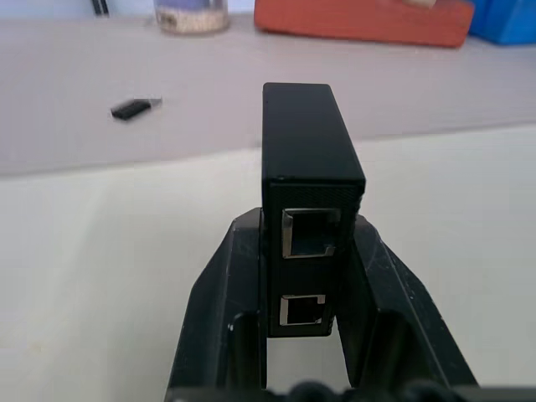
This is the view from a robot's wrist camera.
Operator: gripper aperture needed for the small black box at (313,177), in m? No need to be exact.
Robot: Roughly 0.02 m.
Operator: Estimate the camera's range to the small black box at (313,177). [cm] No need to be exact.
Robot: Roughly 6 cm.
